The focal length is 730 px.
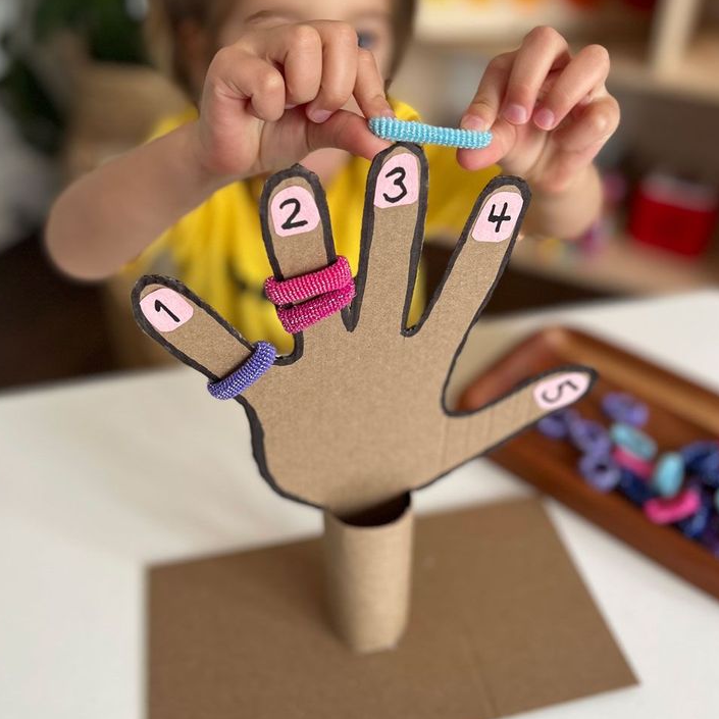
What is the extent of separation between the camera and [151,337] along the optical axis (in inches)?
13.6

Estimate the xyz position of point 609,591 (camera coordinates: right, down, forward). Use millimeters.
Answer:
(184, 171, 542)

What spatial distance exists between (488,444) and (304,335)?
5.9 inches

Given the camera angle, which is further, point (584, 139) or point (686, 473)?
point (686, 473)

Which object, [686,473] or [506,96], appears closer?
[506,96]

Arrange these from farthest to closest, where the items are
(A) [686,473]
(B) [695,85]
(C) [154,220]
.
(B) [695,85] → (A) [686,473] → (C) [154,220]

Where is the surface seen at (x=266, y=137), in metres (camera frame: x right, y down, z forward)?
(-0.05, -0.13, 0.42)

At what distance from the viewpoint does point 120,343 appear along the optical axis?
1.34 m

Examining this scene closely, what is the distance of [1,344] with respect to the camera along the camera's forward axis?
166cm

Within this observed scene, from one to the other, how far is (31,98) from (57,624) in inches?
58.4

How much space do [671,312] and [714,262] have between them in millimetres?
724

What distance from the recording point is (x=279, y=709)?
18.3 inches

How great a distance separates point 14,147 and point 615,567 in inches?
73.1

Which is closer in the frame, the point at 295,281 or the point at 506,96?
the point at 295,281

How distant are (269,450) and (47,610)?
0.80 ft

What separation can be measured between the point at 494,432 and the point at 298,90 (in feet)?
0.74

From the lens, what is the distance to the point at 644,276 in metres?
1.42

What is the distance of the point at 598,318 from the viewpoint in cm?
80

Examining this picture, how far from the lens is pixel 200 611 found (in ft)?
1.73

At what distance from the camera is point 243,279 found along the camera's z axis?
30.8 inches

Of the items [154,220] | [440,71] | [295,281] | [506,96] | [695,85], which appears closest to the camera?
[295,281]

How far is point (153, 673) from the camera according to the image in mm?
487

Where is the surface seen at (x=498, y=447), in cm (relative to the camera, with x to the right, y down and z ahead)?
(9, 5, 45)
